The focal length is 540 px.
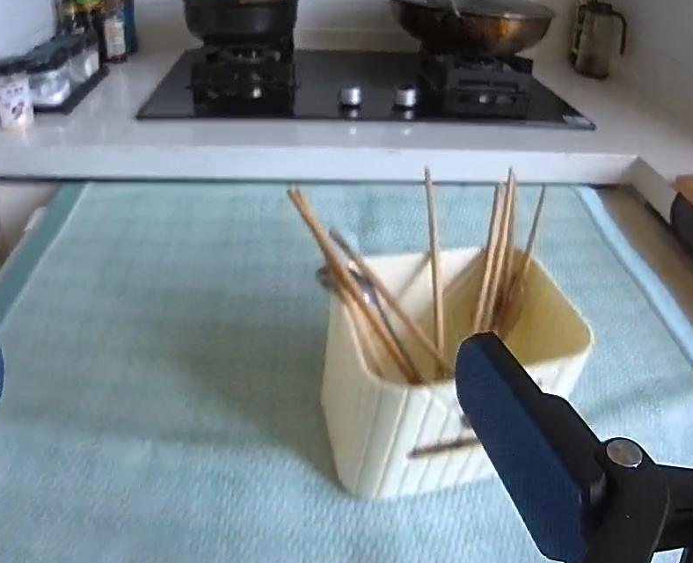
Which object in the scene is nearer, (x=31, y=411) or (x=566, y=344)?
(x=566, y=344)

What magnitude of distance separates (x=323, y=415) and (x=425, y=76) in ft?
2.523

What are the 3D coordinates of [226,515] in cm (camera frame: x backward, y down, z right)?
(-35.9, 17.1, -7.6)

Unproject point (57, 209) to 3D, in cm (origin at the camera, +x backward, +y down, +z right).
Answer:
(-65.1, -8.8, -38.5)

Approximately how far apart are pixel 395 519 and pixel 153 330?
287 millimetres

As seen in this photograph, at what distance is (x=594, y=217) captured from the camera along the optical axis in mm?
720

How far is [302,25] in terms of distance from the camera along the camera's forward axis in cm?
115.8

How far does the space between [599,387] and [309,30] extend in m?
1.017

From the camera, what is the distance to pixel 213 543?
340 millimetres

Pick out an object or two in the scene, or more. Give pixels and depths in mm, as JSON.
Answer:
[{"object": "teal mat", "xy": [143, 391], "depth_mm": 439}, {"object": "cream utensil holder", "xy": [416, 426], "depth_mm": 325}]

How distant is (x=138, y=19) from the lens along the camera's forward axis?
3.571 ft

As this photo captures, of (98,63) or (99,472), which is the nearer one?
(99,472)

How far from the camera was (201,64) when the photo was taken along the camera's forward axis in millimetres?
869

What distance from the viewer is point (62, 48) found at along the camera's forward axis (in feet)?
2.527

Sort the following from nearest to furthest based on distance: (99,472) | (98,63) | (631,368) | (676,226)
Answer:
(99,472), (631,368), (676,226), (98,63)

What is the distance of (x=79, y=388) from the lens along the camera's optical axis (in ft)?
1.407

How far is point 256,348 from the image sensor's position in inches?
19.60

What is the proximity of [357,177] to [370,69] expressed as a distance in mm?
389
